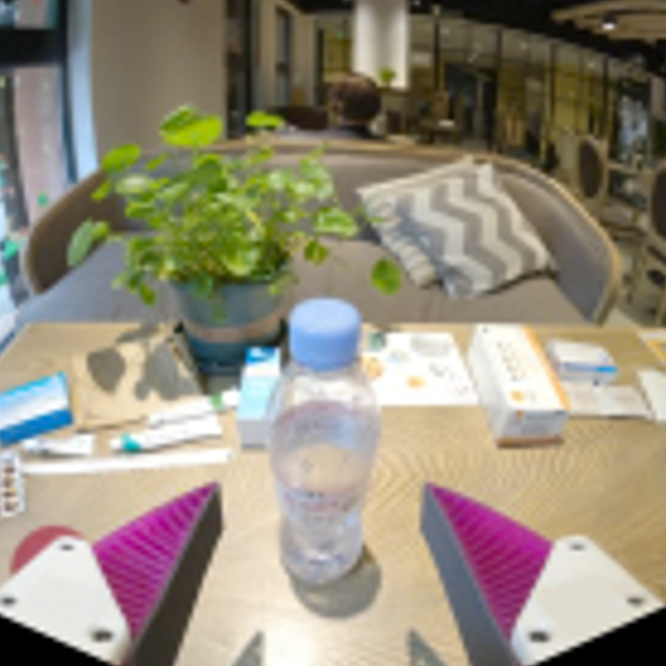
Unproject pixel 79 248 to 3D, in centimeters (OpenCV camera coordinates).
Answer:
(-24.6, -8.2, 35.1)

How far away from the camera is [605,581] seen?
2.76 inches

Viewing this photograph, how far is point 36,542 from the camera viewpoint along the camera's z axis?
0.269 m

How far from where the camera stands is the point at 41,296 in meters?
1.026

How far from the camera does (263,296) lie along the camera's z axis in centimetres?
45.3

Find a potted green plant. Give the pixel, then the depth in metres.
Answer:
(229, 219), 0.394 metres

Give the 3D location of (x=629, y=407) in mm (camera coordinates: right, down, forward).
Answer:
(388, 98, 442)

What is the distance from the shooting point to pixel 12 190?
1100 mm

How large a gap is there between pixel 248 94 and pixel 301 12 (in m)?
2.000

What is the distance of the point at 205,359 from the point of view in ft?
1.578

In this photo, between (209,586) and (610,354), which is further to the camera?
(610,354)

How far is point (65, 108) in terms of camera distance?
129.2 cm

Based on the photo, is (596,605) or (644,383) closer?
(596,605)

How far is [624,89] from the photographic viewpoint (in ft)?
14.792

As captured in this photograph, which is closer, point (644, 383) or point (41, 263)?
point (644, 383)

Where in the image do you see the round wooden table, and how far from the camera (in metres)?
(388,624), 0.250 metres

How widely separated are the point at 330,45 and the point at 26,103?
5.436 metres

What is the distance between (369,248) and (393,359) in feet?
3.055

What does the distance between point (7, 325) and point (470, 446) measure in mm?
1485

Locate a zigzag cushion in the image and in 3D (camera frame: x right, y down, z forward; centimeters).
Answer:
[460, 229], at (37.7, -30.5, 117.7)

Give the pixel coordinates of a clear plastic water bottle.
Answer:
(320, 436)
